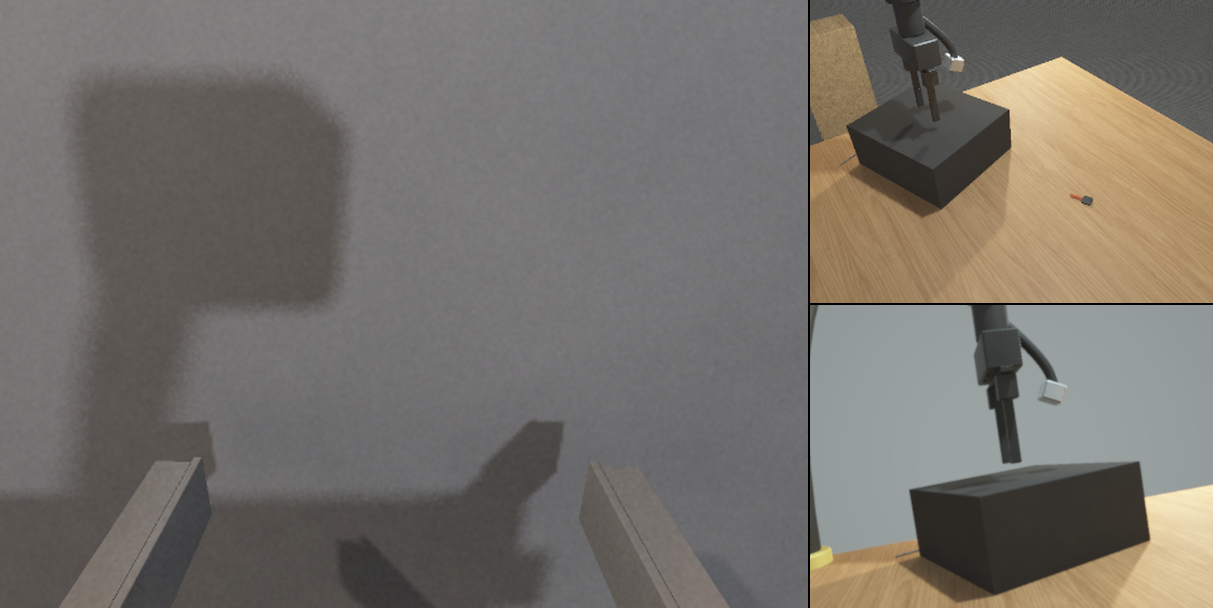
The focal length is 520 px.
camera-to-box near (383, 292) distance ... 92 mm
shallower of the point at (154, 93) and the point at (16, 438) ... The point at (154, 93)
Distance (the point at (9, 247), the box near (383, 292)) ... 63 mm
